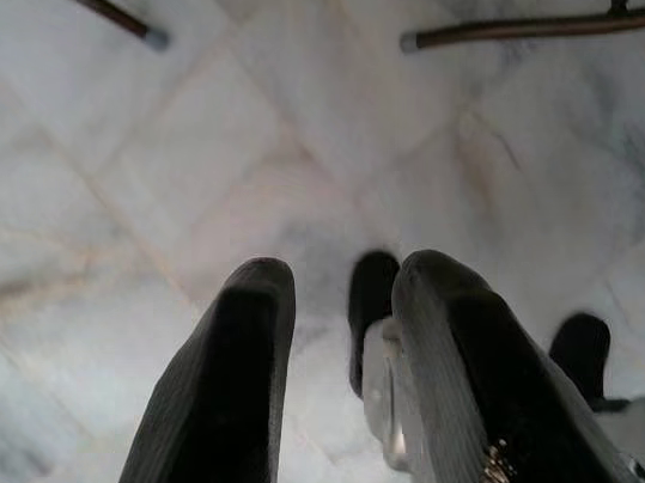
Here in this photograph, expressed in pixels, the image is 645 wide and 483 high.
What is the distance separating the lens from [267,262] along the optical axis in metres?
0.104

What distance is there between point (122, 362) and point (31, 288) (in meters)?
0.166

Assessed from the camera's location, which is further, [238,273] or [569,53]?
[569,53]

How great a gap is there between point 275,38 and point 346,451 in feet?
1.904

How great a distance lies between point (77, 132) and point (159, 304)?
0.880 ft

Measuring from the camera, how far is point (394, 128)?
67.7cm

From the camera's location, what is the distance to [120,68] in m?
0.673

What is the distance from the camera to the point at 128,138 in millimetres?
675

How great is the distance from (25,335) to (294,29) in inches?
22.55

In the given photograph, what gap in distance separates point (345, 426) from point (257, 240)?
0.286 meters

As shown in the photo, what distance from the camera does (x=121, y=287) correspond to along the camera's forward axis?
2.232ft

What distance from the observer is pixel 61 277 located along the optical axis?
2.230 feet

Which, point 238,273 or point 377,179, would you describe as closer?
point 238,273

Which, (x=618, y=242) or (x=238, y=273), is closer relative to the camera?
(x=238, y=273)

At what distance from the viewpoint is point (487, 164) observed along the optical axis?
68.0 cm

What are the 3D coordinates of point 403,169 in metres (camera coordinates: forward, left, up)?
(0.678, -0.112, 0.100)

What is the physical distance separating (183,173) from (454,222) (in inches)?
14.99

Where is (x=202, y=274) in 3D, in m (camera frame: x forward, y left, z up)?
(0.680, 0.167, -0.045)

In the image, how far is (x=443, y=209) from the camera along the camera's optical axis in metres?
0.681

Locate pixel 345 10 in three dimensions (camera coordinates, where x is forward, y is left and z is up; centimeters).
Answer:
(67.0, -3.1, 31.8)

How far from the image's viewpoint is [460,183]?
2.232 ft
